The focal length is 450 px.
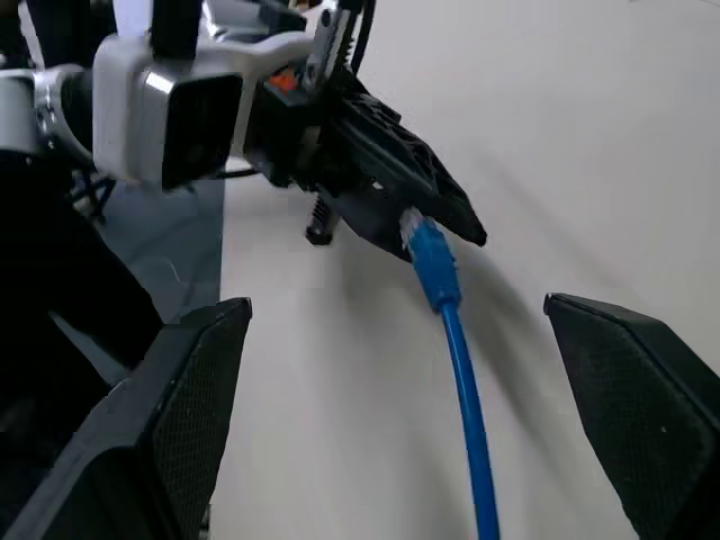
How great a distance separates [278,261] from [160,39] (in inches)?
5.89

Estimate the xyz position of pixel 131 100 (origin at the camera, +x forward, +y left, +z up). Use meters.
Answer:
(0.138, 0.070, 0.054)

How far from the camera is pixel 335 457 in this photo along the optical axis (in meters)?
0.179

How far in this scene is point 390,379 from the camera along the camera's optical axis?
194 mm

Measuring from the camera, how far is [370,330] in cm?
21.6

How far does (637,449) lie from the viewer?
7.0 cm

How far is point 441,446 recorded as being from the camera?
0.553 feet

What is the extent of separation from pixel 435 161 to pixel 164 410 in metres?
0.127

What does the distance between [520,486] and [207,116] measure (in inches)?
6.56

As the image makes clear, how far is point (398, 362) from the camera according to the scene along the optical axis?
0.650 feet

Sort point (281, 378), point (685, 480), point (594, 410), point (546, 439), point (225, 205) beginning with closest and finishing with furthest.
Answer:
point (685, 480)
point (594, 410)
point (546, 439)
point (281, 378)
point (225, 205)

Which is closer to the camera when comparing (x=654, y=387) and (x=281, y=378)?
(x=654, y=387)

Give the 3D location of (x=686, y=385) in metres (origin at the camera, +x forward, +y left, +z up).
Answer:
(0.061, -0.046, -0.016)

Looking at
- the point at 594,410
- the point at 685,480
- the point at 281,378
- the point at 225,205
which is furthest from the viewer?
the point at 225,205

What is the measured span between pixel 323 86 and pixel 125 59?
65 mm

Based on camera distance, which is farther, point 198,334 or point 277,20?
point 277,20

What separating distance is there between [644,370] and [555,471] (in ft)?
0.325

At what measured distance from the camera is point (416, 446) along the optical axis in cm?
17.2

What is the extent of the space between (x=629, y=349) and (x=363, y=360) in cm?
14.3

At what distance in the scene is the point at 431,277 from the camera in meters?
0.138

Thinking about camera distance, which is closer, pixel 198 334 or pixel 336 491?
pixel 198 334

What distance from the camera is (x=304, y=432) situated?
0.191 m

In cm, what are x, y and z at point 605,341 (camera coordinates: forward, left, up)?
(7.8, -4.4, -1.2)
